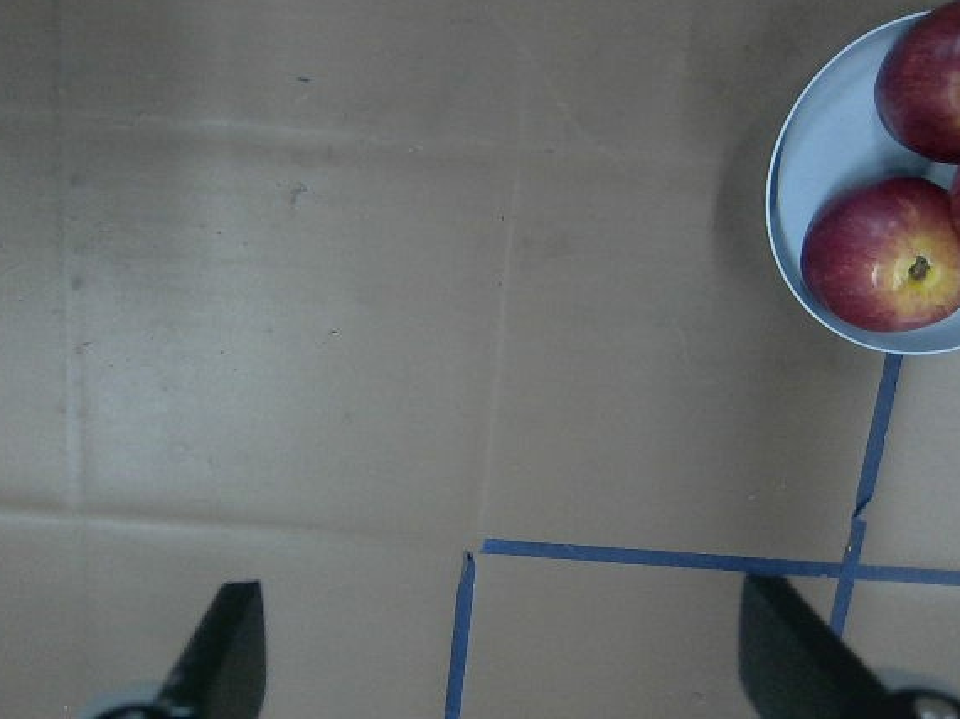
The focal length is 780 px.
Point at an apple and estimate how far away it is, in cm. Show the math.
Position in the image: (886, 263)
Endpoints: (863, 188), (910, 328)
Size in the image = √((910 - 863)² + (328 - 188)²) = 148 px
Actual size ≈ 7.4 cm
Depth = focal length × actual size / size in the image = 780 × 7.4 / 148 = 39.0 cm
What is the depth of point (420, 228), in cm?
44.3
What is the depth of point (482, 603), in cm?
49.2
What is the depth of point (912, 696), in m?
0.104
